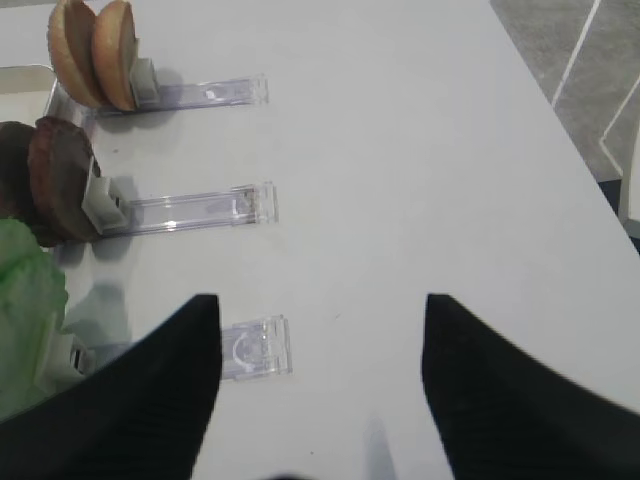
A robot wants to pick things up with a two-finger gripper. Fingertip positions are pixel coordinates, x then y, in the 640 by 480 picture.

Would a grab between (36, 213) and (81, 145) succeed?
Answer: No

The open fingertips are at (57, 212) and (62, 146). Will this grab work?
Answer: No

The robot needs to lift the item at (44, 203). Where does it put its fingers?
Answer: [[14, 184], [104, 170]]

